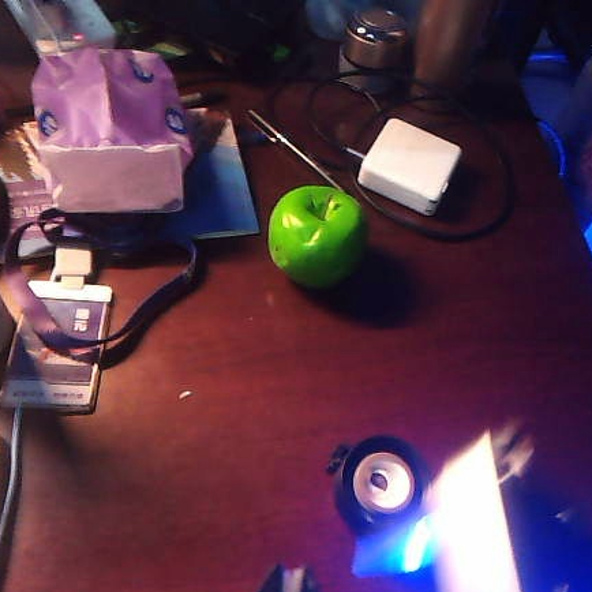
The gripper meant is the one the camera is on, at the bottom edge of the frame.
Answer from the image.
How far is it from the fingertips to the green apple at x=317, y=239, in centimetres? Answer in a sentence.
Distance from the claw tips to the green apple at x=317, y=239 is estimated at 38.6 centimetres.
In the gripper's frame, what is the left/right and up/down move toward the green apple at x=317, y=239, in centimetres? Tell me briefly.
Move the gripper 2.0 centimetres left and 8.7 centimetres down.
